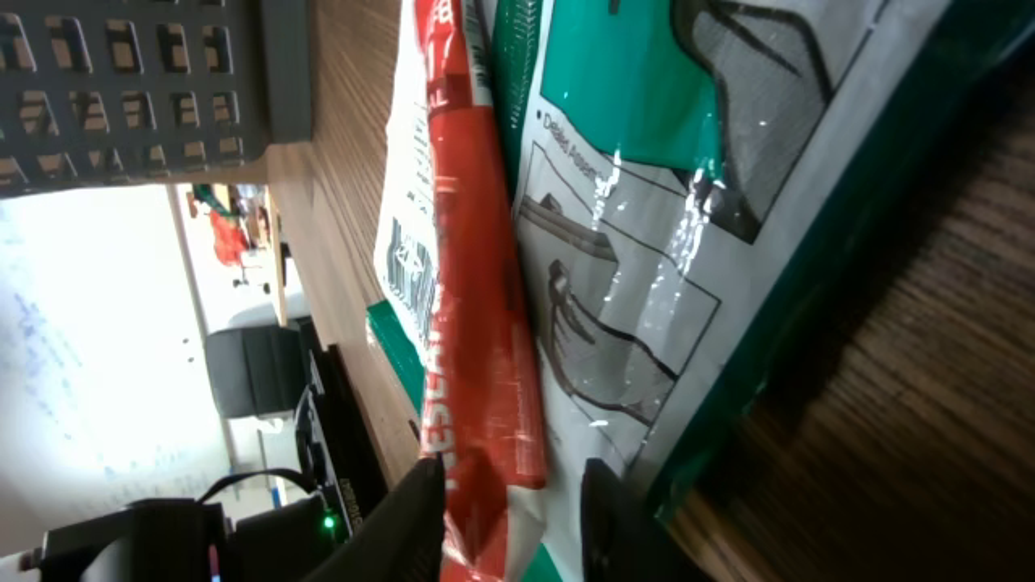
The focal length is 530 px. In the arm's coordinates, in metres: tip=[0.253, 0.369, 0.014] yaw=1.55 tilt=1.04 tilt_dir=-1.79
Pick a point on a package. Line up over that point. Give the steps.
Package: at (720, 123)
Going straight down, the gripper lands at: (581, 457)
Gap right in the image ≈ 0.028 m
Gap up in the image ≈ 0.061 m
Image right, in the arm's axes = (cos(yaw), sin(yaw)) = (cos(1.55), sin(1.55)) = (0.021, 1.000)
Image up, in the arm's axes = (-sin(yaw), cos(yaw)) = (-1.000, 0.021)
Move = gap right × image right + gap up × image up = 0.028 × (0.021, 1.000) + 0.061 × (-1.000, 0.021) = (-0.060, 0.029) m
New position = tip + move = (0.253, 0.369) + (-0.060, 0.029) = (0.193, 0.398) m
Length of the move = √((-0.060)² + 0.029²) = 0.067 m
Already lined up (within 0.02 m)? 0.067 ≥ 0.02, so no
